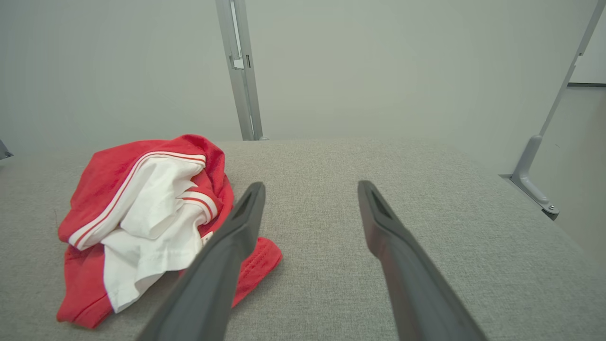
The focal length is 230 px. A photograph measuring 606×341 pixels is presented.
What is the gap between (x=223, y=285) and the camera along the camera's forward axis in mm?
64

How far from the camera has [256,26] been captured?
0.651 metres

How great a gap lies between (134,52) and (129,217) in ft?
2.296

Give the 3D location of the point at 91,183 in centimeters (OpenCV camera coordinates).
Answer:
(-22.2, 1.5, 24.0)

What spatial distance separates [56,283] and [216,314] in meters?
0.273

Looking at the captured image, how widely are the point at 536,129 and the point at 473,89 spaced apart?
300 millimetres

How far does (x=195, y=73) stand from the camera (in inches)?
27.76

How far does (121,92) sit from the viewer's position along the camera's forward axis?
73.6cm

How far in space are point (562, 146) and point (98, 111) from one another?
1.631 meters

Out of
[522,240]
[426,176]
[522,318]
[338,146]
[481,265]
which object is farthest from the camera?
[338,146]

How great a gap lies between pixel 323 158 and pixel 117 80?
0.743 m

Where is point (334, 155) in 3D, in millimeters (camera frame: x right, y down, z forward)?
(58, -24, 409)

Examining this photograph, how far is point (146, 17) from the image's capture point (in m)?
0.630

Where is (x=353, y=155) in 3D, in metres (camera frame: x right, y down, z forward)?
(0.092, -0.024, 0.408)

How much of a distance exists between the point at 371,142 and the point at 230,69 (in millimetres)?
489

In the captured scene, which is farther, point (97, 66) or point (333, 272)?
point (97, 66)

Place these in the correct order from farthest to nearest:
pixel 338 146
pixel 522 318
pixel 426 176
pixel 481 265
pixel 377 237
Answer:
pixel 338 146 → pixel 426 176 → pixel 481 265 → pixel 522 318 → pixel 377 237

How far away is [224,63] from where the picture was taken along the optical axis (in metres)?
0.691

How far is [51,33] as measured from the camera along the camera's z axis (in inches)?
25.39

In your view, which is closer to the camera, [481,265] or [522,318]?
[522,318]

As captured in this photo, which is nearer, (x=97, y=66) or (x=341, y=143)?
(x=341, y=143)

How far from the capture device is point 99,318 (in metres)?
0.176

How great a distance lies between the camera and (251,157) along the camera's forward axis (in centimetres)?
41.0
